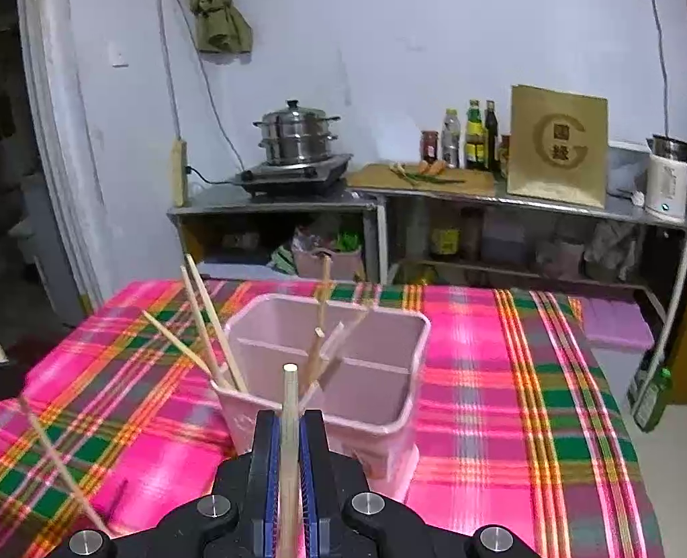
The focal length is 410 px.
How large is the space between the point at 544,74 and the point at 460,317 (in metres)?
1.228

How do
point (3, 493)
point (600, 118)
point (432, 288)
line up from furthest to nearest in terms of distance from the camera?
1. point (600, 118)
2. point (432, 288)
3. point (3, 493)

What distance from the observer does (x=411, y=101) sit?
4.802 ft

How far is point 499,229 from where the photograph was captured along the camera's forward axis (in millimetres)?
1434

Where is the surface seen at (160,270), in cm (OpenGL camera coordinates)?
(-65.0, 4.0, -138.3)

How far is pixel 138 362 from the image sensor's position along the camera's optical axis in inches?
19.74

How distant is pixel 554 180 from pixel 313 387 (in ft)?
3.377

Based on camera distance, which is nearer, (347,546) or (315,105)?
(347,546)

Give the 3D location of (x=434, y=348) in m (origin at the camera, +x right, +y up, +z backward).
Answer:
(0.115, -0.085, -0.503)

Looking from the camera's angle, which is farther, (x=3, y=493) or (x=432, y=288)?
(x=432, y=288)

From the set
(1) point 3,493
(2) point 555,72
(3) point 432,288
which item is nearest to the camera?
(1) point 3,493

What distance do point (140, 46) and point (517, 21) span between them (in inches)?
52.35

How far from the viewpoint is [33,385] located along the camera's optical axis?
0.451m

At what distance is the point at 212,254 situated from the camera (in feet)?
5.063

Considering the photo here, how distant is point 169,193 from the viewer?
1360 millimetres

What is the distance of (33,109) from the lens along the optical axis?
3.237 ft

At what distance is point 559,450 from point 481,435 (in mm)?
82

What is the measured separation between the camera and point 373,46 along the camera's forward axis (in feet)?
4.626

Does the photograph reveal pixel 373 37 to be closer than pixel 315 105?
Yes

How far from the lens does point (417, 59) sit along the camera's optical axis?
4.554ft

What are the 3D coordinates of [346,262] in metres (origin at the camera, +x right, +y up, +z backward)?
(0.009, 0.053, -1.315)

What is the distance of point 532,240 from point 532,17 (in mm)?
852

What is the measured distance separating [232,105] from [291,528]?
1.821m
